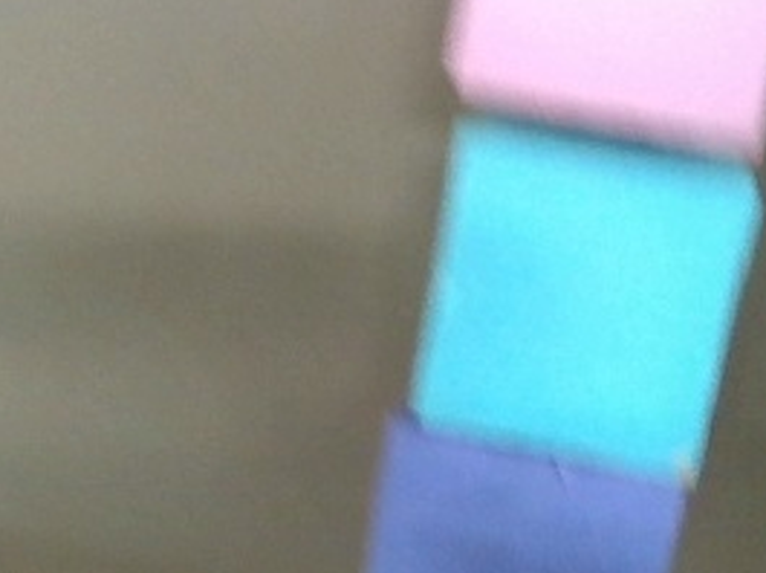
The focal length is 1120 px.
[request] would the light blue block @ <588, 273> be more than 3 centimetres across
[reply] Yes.
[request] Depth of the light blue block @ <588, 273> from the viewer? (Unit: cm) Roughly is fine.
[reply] 22 centimetres.
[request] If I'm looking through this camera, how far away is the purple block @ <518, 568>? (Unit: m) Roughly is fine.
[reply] 0.23 metres.
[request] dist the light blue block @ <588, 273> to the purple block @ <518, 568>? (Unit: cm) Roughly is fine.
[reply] 6 centimetres.
